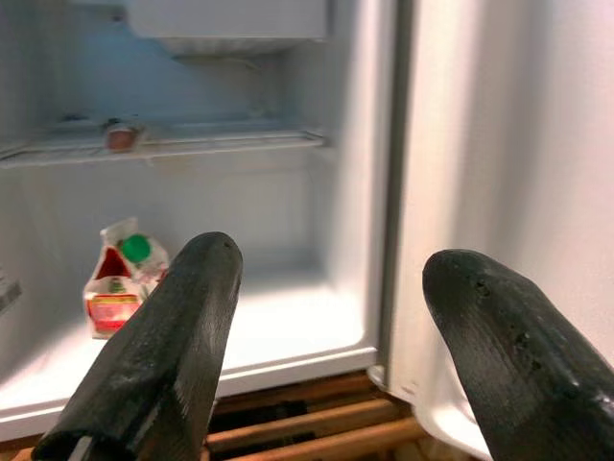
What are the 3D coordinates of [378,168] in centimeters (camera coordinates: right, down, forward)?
(5.9, -4.8, 31.9)

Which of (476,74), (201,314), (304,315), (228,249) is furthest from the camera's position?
(304,315)

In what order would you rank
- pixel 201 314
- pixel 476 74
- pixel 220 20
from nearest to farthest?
pixel 201 314
pixel 476 74
pixel 220 20

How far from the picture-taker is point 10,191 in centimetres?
39.3

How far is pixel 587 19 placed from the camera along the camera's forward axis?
191mm

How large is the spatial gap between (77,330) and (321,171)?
0.316 meters

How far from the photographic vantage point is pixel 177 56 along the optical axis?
1.767 ft

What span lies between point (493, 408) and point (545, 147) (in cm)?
19.4

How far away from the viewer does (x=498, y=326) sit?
0.070 m

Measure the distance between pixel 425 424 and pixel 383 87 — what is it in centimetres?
24.3

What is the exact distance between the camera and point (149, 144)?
387 mm

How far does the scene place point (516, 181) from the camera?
0.232 meters

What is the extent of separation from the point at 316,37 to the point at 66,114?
0.370 m

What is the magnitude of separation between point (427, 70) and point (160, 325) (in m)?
0.228

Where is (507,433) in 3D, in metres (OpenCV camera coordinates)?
(0.036, 0.037, 0.069)

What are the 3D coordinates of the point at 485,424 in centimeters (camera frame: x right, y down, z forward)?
(3.5, 3.9, 7.6)

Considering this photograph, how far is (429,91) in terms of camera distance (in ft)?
0.773

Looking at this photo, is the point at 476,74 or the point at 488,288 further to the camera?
the point at 476,74

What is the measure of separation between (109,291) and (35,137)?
216 mm

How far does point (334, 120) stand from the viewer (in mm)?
388

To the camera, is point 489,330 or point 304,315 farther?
point 304,315

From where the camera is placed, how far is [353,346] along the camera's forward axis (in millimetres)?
384

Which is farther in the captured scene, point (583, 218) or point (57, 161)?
point (57, 161)
